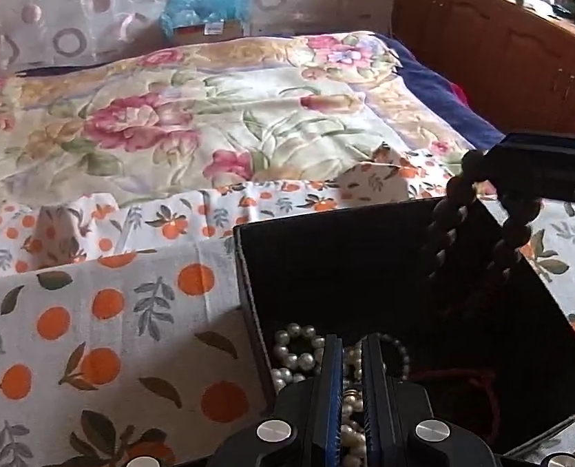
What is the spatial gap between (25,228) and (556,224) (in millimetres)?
663

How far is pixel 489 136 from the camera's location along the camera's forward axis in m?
0.927

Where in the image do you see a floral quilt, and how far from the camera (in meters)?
(161, 119), 0.911 meters

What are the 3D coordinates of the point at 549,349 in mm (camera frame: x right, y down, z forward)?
(116, 52, 158)

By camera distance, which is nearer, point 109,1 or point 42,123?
point 42,123

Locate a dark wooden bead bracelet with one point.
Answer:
[457,243]

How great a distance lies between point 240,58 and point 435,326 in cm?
110.1

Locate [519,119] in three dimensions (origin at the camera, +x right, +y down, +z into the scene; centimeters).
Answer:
(86.0, -44.1, 138.5)

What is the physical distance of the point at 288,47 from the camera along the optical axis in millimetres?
1198

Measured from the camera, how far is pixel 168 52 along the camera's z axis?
3.799 feet

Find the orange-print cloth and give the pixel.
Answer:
(78, 346)

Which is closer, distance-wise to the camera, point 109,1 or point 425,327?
point 425,327

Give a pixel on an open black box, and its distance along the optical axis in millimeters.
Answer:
(533, 353), 167 millimeters

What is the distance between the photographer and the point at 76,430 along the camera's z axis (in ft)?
0.546

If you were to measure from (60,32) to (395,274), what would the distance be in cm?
192.1

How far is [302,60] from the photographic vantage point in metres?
1.167

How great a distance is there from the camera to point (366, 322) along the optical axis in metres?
0.216

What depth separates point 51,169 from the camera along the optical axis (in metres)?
0.771

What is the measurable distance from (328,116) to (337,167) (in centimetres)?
20.8

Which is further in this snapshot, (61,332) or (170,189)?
(170,189)

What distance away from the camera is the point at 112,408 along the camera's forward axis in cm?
17.7

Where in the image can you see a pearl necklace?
(299,351)
